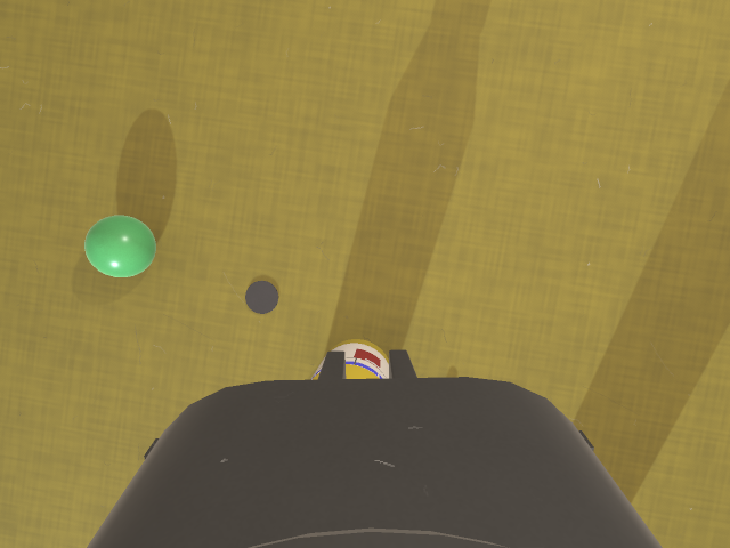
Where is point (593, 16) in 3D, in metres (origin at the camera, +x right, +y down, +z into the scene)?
(0.155, -0.175, 0.292)

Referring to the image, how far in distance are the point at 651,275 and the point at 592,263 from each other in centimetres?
4.1

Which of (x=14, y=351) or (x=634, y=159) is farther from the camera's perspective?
(x=14, y=351)

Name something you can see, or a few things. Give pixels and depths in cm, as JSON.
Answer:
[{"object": "ball", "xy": [120, 246], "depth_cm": 27.7}, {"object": "coin", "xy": [261, 297], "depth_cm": 31.2}]

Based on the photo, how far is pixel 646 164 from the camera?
0.967 ft

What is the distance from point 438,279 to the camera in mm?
306

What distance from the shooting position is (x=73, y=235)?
0.32 m

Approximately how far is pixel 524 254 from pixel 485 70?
0.427 ft

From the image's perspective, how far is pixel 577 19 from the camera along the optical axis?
293 millimetres

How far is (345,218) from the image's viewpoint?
0.31 metres

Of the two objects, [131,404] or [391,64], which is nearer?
[391,64]

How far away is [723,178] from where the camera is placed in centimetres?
29.2

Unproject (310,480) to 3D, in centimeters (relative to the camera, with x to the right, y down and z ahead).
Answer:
(-0.7, 2.6, 5.4)

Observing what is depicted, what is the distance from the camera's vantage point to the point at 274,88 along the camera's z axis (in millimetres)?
307

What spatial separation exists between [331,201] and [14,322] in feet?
0.85

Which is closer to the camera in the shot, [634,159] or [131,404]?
[634,159]

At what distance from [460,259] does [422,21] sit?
168mm

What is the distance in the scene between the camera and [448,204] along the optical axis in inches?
11.95
